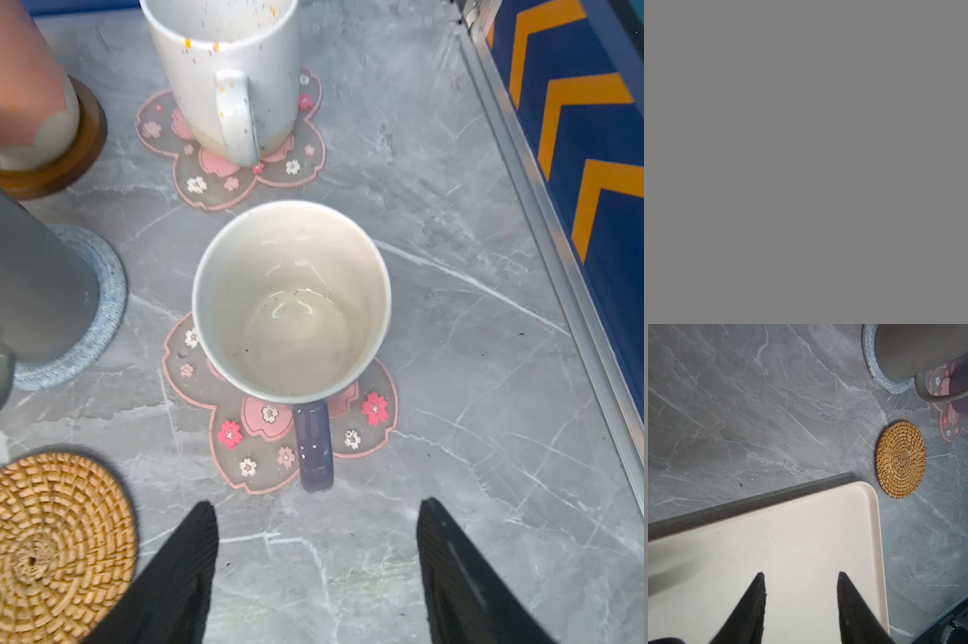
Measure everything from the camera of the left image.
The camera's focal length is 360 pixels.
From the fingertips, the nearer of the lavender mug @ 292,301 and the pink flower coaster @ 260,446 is the pink flower coaster.
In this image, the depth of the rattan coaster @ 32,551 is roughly 19.7 centimetres.
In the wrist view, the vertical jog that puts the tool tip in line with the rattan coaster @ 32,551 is 11.1 centimetres down.
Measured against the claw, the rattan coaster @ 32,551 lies left.
